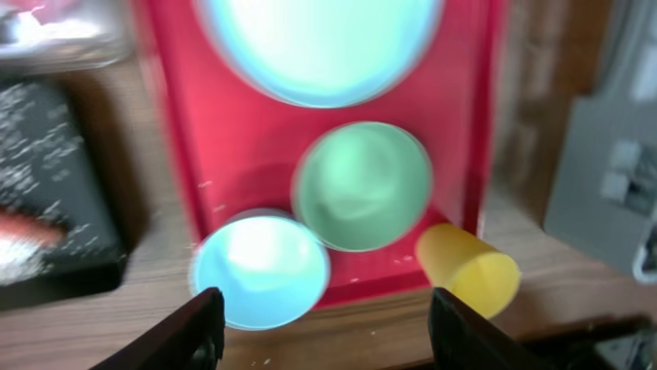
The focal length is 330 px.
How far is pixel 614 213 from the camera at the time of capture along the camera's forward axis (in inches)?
12.81

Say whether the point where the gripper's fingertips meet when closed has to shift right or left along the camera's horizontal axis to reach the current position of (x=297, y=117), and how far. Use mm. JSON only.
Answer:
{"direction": "left", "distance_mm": 28}

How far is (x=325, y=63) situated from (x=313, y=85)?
0.022 metres

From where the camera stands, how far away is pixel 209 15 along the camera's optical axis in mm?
254

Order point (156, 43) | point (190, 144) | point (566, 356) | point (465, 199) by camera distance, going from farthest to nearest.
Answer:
point (566, 356) → point (465, 199) → point (190, 144) → point (156, 43)

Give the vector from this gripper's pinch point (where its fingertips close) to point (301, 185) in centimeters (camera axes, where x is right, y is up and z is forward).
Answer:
(-2.4, 3.4, 20.4)

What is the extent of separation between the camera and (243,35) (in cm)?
26.7

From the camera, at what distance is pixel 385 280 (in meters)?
0.385

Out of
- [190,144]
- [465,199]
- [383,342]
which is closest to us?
[190,144]

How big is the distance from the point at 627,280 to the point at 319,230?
47.9cm

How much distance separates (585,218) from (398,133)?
0.233 meters

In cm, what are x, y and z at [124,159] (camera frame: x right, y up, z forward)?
(-17.9, 2.3, 29.0)

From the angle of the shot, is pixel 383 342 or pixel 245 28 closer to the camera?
pixel 245 28

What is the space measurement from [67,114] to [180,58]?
0.333 ft

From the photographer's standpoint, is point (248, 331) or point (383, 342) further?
point (383, 342)

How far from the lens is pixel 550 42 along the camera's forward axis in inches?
12.86

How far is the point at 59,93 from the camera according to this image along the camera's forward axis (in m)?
0.259

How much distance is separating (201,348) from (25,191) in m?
0.304

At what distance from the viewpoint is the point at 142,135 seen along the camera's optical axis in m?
0.285

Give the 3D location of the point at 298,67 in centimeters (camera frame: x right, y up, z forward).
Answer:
(-2.6, 10.1, 28.4)

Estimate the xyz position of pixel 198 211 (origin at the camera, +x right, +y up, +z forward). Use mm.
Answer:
(-122, -23, 312)

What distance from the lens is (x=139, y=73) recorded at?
0.879 ft

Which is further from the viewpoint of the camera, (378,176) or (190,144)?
(378,176)

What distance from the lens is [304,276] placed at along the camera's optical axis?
336 mm

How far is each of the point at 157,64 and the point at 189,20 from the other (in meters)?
0.043

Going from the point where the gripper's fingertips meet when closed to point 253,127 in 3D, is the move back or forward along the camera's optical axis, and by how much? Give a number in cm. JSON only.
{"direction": "forward", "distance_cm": 20.3}

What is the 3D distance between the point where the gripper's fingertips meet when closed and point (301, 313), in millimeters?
239
